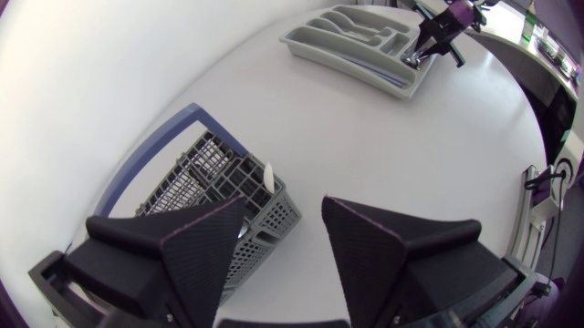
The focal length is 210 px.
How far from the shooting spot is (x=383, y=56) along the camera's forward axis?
383mm

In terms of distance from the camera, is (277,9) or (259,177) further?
(277,9)

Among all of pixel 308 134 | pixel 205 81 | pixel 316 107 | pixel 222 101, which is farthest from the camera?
pixel 205 81

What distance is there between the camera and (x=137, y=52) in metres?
0.420

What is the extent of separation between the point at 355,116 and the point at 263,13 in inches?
22.65

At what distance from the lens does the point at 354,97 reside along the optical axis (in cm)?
39.2

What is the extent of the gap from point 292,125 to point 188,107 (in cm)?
25.0

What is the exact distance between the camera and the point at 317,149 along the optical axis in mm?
351

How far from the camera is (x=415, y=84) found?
33.4 centimetres

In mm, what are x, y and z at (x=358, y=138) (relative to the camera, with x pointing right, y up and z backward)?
(129, 17, -342)

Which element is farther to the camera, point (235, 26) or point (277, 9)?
point (277, 9)

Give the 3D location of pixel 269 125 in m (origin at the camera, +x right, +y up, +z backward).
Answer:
(-0.027, 0.046, -0.408)

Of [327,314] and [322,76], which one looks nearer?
[327,314]

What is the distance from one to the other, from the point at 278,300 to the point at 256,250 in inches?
3.72

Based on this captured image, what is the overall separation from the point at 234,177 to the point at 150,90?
492 millimetres

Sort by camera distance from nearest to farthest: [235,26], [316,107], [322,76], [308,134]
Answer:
[308,134], [316,107], [322,76], [235,26]

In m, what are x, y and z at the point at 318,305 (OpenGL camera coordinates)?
(0.047, -0.214, -0.220)

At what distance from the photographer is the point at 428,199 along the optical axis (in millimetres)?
254

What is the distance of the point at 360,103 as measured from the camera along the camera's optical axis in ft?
1.245

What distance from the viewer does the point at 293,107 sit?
418mm

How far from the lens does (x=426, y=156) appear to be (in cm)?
28.8

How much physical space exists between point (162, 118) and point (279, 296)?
549mm

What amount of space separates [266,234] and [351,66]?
34.6 cm
